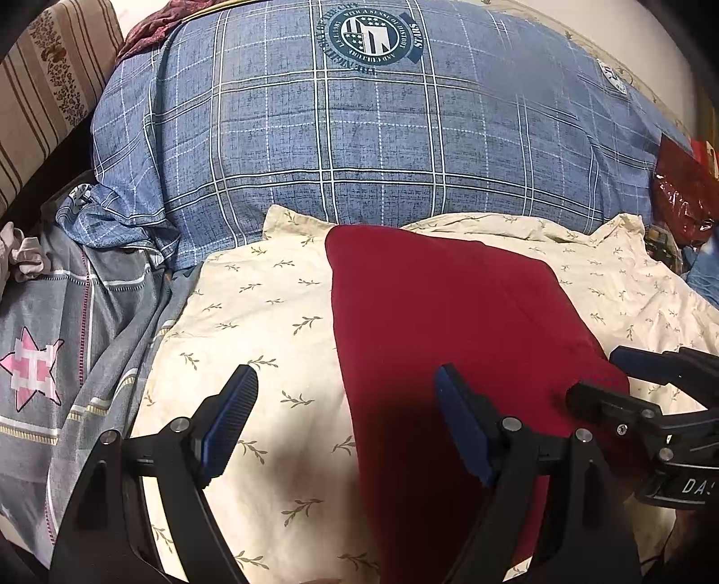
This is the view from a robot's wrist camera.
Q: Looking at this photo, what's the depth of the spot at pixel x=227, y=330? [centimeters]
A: approx. 22.7 cm
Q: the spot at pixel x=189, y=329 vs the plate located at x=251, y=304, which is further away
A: no plate visible
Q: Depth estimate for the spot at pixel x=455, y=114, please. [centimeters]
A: approx. 31.1 cm
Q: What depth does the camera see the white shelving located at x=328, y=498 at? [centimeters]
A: not visible
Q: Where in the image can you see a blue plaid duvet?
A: x=360, y=135
